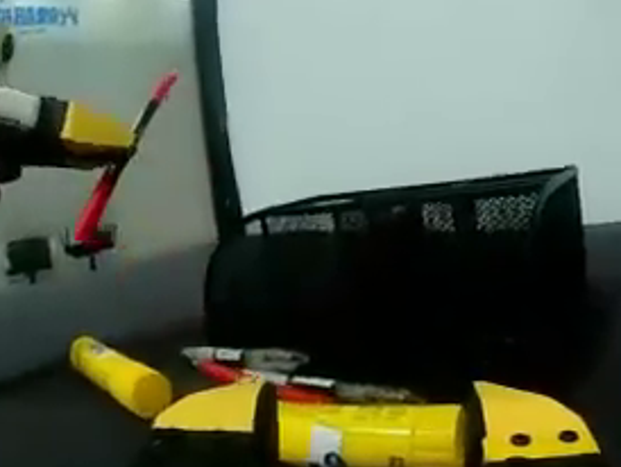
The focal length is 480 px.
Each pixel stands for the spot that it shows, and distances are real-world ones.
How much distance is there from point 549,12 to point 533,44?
0.156 ft

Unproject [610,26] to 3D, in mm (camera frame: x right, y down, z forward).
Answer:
(352, -239, 446)

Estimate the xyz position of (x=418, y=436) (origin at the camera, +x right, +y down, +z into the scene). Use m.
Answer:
(0.036, 0.075, 0.161)

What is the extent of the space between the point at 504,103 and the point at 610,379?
478mm

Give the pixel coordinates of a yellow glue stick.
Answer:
[372,436]

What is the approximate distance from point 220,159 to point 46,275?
0.471 metres

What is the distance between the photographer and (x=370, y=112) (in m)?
0.756

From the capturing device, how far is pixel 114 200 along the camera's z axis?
95.4 centimetres

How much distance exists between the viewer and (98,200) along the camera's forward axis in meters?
0.272

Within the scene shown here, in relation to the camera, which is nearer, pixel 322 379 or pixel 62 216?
pixel 322 379

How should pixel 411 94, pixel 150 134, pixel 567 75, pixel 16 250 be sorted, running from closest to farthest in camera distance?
pixel 567 75, pixel 411 94, pixel 16 250, pixel 150 134

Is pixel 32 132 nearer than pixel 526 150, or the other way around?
pixel 32 132

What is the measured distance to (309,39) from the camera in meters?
0.826

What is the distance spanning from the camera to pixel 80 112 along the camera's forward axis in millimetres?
264

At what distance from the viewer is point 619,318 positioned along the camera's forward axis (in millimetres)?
248

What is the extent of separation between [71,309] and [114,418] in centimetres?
34.8

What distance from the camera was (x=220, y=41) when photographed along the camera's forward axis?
41.08 inches

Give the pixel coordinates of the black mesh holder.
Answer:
(406, 261)

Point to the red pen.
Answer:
(109, 177)

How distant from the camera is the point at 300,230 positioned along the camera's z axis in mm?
321
